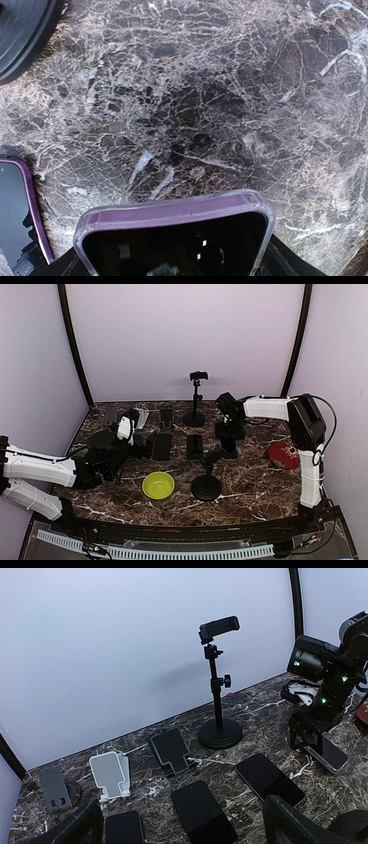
I want the one farther from the camera, the surface at column 327, row 156 or the phone at column 173, row 231. -> The surface at column 327, row 156.
I want the one farther from the camera, the surface at column 53, row 176 or the surface at column 150, row 218. -> The surface at column 53, row 176.
I want the one farther from the camera, the surface at column 37, row 97 or the surface at column 265, row 261. -> The surface at column 37, row 97.
Find the distance between the surface at column 215, row 54 and the camera. Measure in centimetres. -> 10.6 centimeters.
What is the Euclidean distance between the phone at column 173, row 231 and the surface at column 50, row 135 (centimetres)? -> 10.5 centimeters.
So how far is the surface at column 265, row 261 from the surface at column 327, row 156 (centimetres)? -> 8.4 centimeters.
